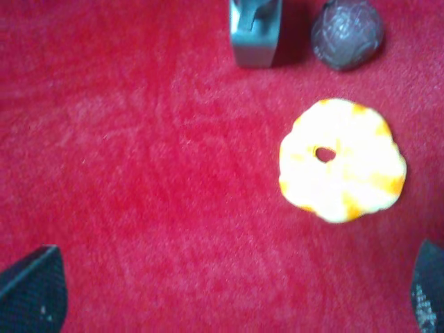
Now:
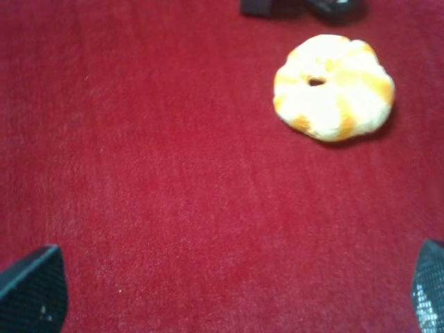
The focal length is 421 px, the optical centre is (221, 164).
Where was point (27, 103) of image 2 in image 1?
[31, 195]
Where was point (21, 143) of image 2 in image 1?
[38, 238]
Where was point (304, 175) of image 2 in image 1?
[312, 248]
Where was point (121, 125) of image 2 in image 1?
[128, 211]
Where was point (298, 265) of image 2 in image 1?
[307, 332]
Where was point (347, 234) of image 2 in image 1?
[351, 301]
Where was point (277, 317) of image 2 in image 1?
out of view
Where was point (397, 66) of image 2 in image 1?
[413, 117]
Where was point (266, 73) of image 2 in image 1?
[271, 139]
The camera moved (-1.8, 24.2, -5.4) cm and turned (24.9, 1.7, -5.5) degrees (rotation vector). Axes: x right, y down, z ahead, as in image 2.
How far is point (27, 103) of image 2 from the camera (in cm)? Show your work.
Match in image 1: (31, 195)
Lens distortion: small
With the camera's turn undone = (31, 195) rotated by (-24.9, -1.7, 5.5) degrees = (-23, 377)
Disparity in y = 377 − 103 = 274 px
Pixels from centre = 377 − 164 = 213 px
Depth = (focal length × move down − pixels from centre × move ahead) / disparity = (421 × 24.2 − 213 × (-5.4)) / 274 = (10188.2 − (-1150.2)) / 274 = 11338.4 / 274 = 41.4 cm
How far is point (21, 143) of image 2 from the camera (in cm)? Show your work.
Match in image 1: (38, 238)
Lens distortion: small
With the camera's turn undone = (38, 238) rotated by (-24.9, -1.7, 5.5) degrees = (-31, 435)
Disparity in y = 435 − 143 = 292 px
Pixels from centre = 435 − 164 = 271 px
Depth = (focal length × move down − pixels from centre × move ahead) / disparity = (421 × 24.2 − 271 × (-5.4)) / 292 = (10188.2 − (-1463.4)) / 292 = 11651.6 / 292 = 39.9 cm
